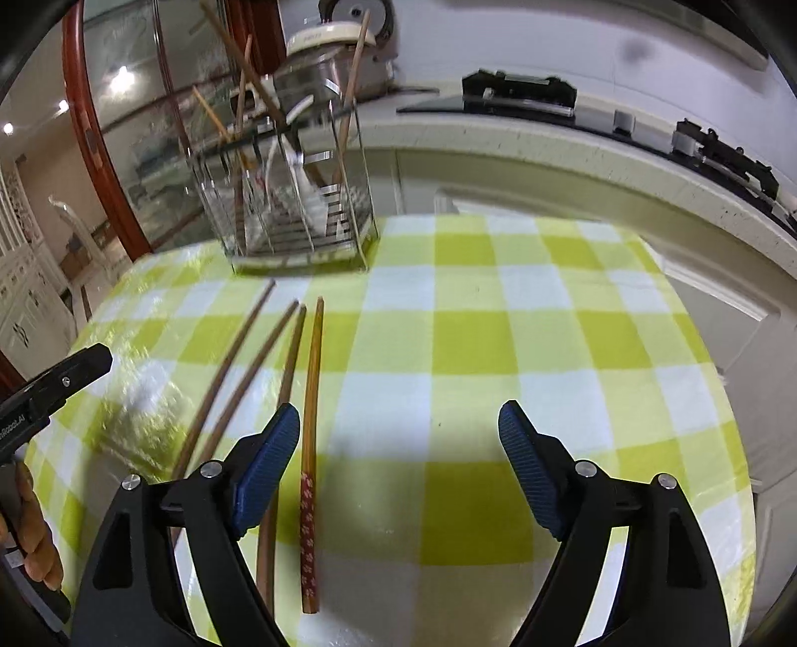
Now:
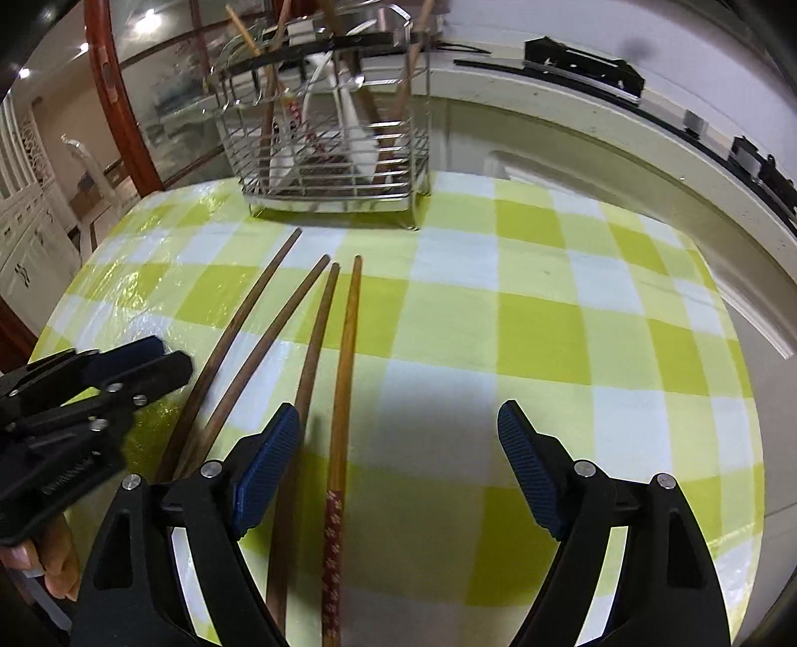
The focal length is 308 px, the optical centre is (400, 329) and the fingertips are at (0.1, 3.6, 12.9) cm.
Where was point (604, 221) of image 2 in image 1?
[537, 234]
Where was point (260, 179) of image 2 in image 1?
[238, 243]
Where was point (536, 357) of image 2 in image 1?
[467, 357]
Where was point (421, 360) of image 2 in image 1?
[370, 370]
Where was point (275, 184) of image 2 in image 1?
[250, 246]
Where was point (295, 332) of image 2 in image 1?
[274, 361]
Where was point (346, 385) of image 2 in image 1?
[314, 396]
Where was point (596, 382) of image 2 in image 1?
[524, 371]
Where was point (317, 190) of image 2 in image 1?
[283, 248]
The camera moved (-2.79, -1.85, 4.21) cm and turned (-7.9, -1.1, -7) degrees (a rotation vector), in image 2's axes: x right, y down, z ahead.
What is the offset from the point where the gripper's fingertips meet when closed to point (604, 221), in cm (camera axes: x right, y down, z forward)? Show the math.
Match in image 1: (537, 234)
Lens distortion: too large to triangulate
Depth ~ 22.9 cm
Right of the camera ~ 19.1 cm
Down from the camera ~ -10.1 cm
From the fingertips = (right, down, depth) - fingertips = (19.1, -10.1, 22.9) - (0.1, 3.6, 12.9) = (19.0, -13.7, 10.0) cm
Between the fingers? no
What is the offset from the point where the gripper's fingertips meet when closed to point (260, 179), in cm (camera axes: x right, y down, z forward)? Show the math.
Match in image 1: (238, 243)
Lens distortion: too large to triangulate
Depth ~ 20.9 cm
Right of the camera ~ -11.3 cm
Down from the camera ~ -12.1 cm
From the fingertips = (right, down, depth) - fingertips = (-11.3, -12.1, 20.9) - (0.1, 3.6, 12.9) = (-11.4, -15.7, 8.0) cm
Between the fingers? no
